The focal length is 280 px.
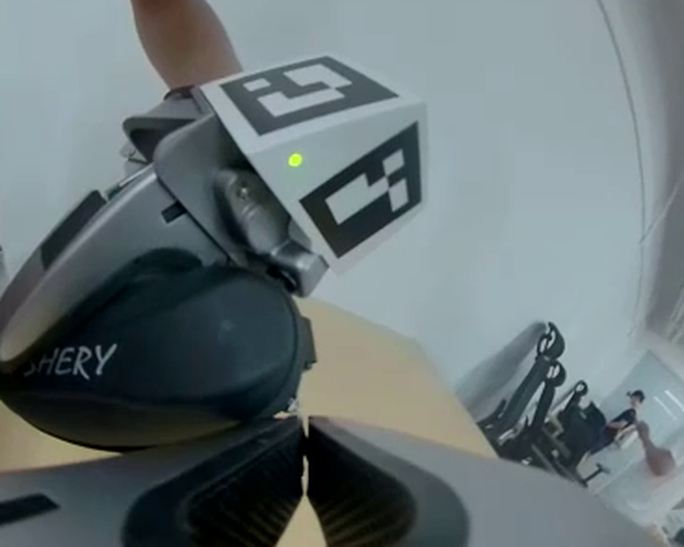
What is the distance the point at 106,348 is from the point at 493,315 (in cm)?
131.3

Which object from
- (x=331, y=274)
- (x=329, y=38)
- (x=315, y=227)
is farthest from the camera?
(x=331, y=274)

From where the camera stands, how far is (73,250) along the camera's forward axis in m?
0.09

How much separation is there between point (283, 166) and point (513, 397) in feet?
5.39

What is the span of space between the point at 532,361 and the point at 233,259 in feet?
6.89

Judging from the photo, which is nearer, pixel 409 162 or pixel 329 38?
pixel 409 162

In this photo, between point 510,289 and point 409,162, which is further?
point 510,289

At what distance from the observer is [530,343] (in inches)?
58.25

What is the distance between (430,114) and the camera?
618 millimetres

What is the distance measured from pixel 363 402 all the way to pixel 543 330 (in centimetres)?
148.6

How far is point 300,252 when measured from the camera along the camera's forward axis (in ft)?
0.44

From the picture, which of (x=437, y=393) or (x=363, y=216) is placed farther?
(x=437, y=393)

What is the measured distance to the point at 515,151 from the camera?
0.76m

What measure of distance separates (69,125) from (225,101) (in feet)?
1.94

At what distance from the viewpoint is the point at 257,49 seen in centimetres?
43.3

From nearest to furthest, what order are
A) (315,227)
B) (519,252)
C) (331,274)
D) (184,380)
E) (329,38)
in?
1. (184,380)
2. (315,227)
3. (329,38)
4. (331,274)
5. (519,252)

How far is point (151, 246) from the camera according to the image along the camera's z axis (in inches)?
4.16

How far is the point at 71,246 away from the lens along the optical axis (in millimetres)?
84

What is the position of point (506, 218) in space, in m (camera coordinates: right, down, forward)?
(0.555, -0.183, 0.884)

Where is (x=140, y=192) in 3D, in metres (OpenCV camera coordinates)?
(-0.081, -0.034, 0.095)

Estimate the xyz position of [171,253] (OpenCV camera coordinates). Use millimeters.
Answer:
(-76, -9, 113)

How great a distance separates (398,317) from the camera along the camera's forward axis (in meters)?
0.94

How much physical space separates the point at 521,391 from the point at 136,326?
1640mm
